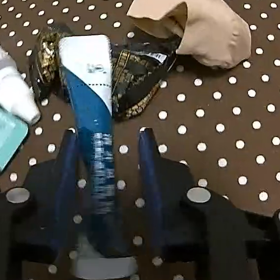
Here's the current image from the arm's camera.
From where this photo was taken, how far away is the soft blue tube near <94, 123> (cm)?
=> About 12.1 centimeters
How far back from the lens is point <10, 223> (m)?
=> About 0.072 meters
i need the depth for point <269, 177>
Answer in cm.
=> About 12.3 centimeters
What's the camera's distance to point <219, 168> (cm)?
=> About 12.8 centimeters
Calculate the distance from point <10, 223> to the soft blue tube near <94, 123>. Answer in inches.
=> About 2.3 inches
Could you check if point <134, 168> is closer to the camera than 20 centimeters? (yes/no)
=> Yes
